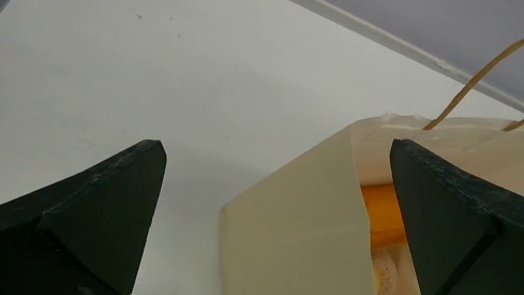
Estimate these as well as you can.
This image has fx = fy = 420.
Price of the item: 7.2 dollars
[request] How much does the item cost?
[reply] 7.2 dollars
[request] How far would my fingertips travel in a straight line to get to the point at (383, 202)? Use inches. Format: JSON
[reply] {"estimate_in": 11.4}
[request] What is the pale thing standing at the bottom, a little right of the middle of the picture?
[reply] a paper bag with a handle
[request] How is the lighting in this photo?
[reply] The lighting is rather dim and soft, with no harsh glare.
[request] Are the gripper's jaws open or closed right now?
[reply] open
